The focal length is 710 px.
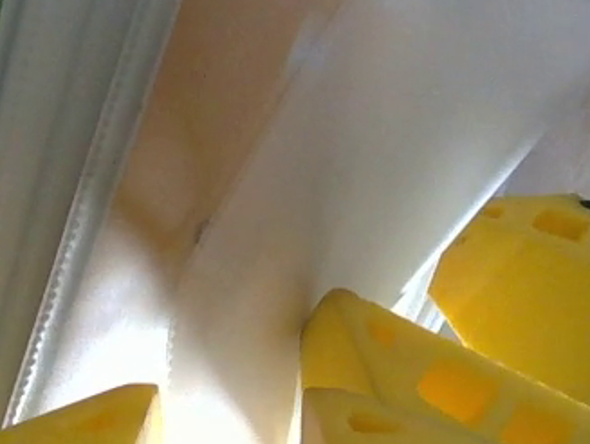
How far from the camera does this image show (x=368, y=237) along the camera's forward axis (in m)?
0.128

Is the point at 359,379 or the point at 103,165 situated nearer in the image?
the point at 103,165

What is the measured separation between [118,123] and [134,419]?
0.112 feet

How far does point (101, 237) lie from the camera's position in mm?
90

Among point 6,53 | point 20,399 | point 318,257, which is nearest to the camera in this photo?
point 6,53

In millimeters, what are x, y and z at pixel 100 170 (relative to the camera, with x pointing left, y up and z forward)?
(24, 6, 84)

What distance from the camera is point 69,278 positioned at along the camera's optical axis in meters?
0.089

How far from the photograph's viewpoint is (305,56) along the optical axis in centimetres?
10.2

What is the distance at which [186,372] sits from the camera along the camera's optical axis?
0.366ft

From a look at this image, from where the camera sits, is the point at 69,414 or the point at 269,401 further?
the point at 269,401

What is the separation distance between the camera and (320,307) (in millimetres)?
122

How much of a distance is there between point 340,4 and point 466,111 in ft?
0.144

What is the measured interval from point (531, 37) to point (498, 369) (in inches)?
3.21

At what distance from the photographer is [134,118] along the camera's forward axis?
8.5 centimetres

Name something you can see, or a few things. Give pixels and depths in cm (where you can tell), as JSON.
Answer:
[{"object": "tan panel", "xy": [202, 67], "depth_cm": 8.9}, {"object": "clear sleeves", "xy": [76, 85]}]

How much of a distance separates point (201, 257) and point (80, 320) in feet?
0.065

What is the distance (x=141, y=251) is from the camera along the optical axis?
96 millimetres

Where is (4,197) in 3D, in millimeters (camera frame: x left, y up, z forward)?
(33, 3, 78)
